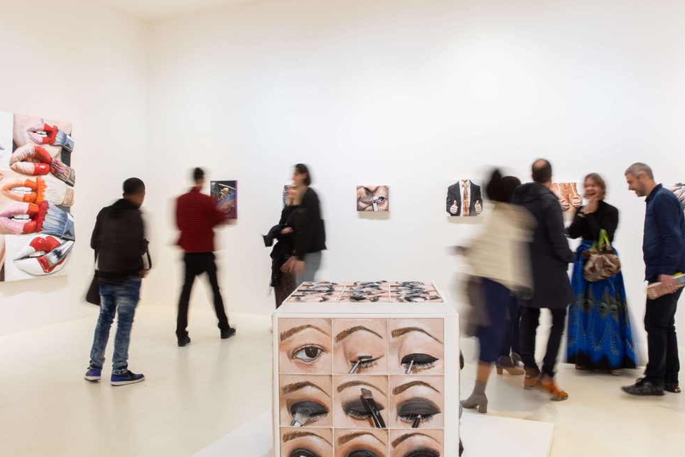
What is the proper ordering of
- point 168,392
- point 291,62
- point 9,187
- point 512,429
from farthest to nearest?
point 291,62
point 9,187
point 168,392
point 512,429

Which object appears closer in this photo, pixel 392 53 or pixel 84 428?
pixel 84 428

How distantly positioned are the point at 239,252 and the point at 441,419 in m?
4.79

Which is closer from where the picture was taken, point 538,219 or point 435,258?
point 538,219

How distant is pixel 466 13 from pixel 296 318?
4639 millimetres

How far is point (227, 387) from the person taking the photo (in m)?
4.07

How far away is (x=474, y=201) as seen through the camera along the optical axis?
590cm

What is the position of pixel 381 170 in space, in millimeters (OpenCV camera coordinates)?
(440, -654, 6273)

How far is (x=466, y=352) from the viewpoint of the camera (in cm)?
516

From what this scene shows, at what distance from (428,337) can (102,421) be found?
87.7 inches

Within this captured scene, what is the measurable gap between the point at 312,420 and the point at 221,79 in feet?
18.1

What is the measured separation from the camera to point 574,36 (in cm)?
558

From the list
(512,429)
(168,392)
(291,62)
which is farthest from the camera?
(291,62)

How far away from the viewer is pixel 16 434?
127 inches

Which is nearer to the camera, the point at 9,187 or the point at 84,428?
the point at 84,428

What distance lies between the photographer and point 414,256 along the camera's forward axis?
20.2ft

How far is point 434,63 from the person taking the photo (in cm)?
607

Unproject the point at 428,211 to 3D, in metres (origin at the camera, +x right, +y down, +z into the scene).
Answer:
(0.93, -0.19, 6.09)

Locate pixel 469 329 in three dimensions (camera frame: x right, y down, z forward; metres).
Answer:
(0.75, 0.59, 3.31)

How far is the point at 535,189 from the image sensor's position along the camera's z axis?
3695 mm

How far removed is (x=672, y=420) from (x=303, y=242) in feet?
9.54

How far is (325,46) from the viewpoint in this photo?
6519 mm

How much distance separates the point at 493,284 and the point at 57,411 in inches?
113
